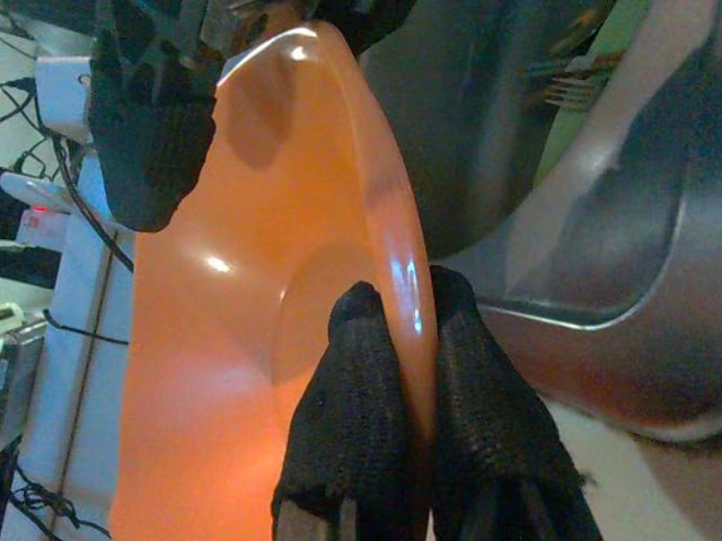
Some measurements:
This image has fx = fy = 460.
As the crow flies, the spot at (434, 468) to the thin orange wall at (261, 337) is 16.1 centimetres.
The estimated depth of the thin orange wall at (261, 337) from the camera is 21.4 centimetres.
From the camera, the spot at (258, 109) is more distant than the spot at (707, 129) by 6.1 centimetres.
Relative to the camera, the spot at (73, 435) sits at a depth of 47.9 centimetres.
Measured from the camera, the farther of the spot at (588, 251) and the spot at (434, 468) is the spot at (588, 251).
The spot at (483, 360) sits 6.6 centimetres from the camera.
